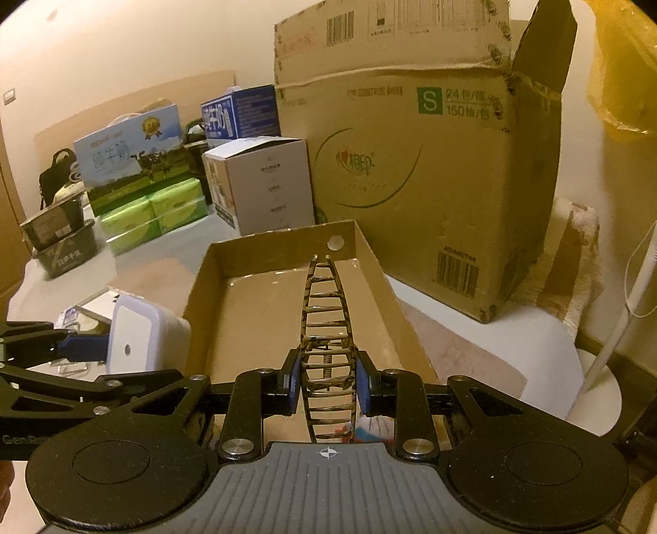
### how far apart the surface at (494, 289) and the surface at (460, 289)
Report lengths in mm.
42 mm

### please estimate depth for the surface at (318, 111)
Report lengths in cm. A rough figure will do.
38 cm

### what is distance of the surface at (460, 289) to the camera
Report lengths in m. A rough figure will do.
0.33 m

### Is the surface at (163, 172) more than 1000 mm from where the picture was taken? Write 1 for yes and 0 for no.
0

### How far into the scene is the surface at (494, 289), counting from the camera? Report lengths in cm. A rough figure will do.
30 cm

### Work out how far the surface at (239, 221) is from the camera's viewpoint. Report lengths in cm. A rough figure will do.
43 cm

